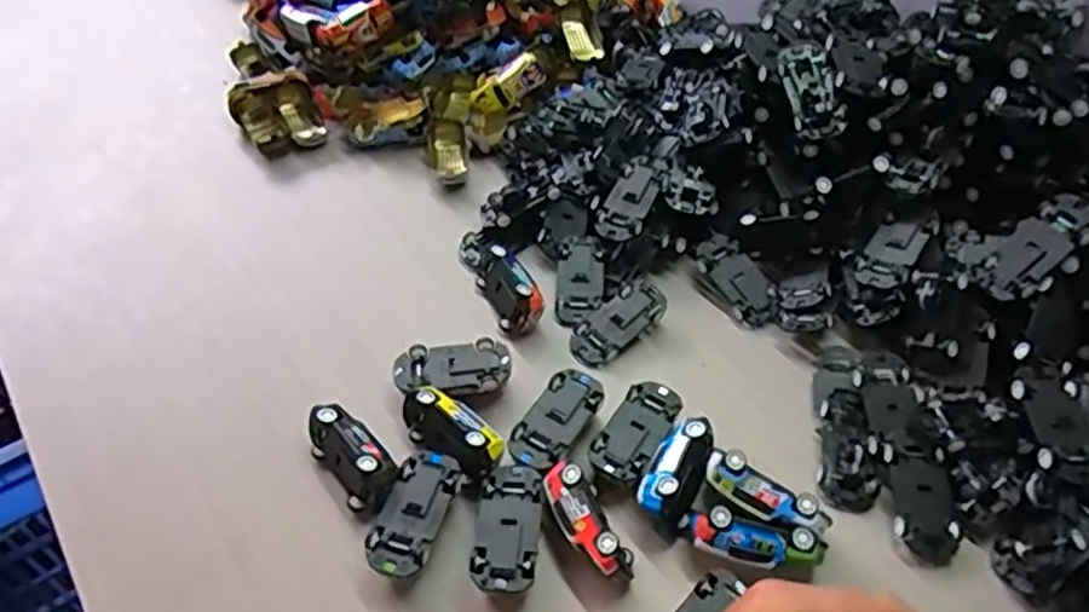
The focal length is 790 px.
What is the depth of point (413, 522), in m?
0.365
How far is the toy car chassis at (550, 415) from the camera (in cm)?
41.6
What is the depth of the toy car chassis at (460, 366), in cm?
43.6
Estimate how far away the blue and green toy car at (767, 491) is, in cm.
38.5
